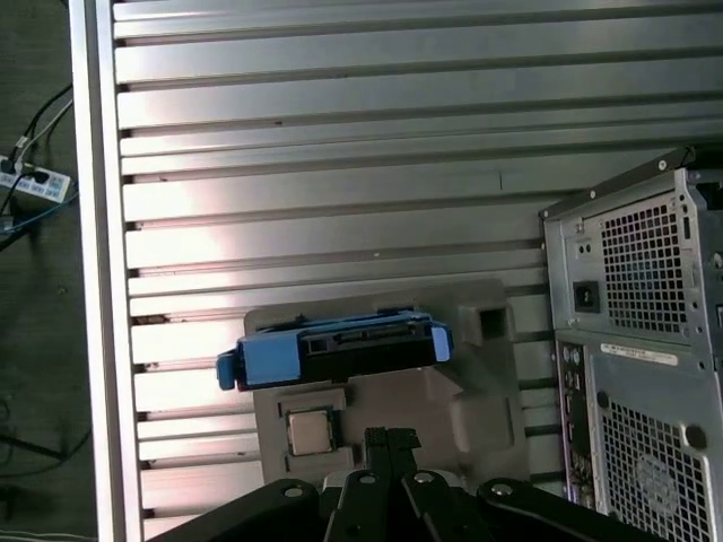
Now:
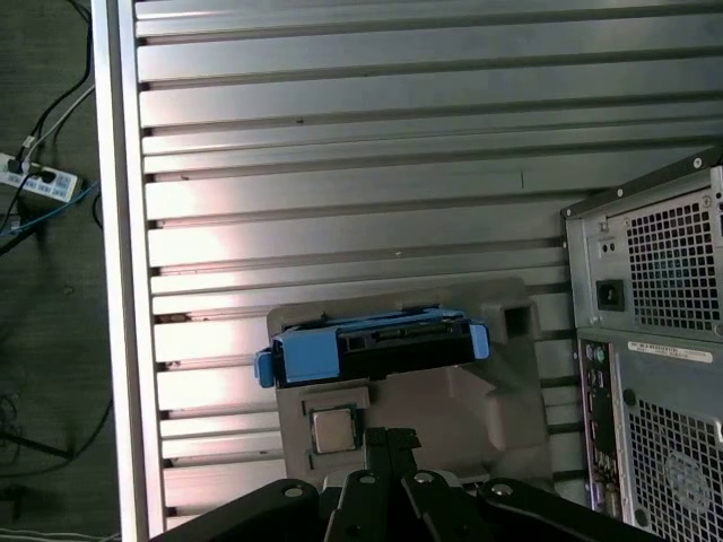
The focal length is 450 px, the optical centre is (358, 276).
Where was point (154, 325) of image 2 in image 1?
[131, 327]
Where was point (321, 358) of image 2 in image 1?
[283, 360]
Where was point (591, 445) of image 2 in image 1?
[568, 447]
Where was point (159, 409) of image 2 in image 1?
[137, 410]
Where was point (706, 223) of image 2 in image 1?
[674, 225]
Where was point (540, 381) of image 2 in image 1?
[518, 382]
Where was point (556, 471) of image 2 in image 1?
[534, 473]
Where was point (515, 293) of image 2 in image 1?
[493, 294]
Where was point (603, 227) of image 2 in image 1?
[580, 228]
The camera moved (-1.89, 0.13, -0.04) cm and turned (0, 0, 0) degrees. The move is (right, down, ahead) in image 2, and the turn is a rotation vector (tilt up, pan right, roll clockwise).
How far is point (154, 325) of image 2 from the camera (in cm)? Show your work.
Match in image 1: (131, 327)
Lens distortion: small
Corrected for the turn = (131, 327) rotated by (0, 0, 0) degrees = (131, 327)
Shift in x = 131 - 154 = -23 px
Pixels from centre = 131 - 358 = -227 px
Depth = (focal length · move right - pixels from centre · move ahead) / shift = (450 · (-1.89) - (-227) · (-0.04)) / (-23) = (-850.5 - 9.08) / (-23) = -859.58 / (-23) = 37.4 cm
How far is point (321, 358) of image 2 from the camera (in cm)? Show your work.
Match in image 1: (283, 360)
Lens distortion: small
Corrected for the turn = (283, 360) rotated by (0, 0, 0) degrees = (283, 360)
Shift in x = 283 - 321 = -38 px
Pixels from centre = 283 - 358 = -75 px
Depth = (focal length · move right - pixels from centre · move ahead) / shift = (450 · (-1.89) - (-75) · (-0.04)) / (-38) = (-850.5 - 3) / (-38) = -853.5 / (-38) = 22.5 cm
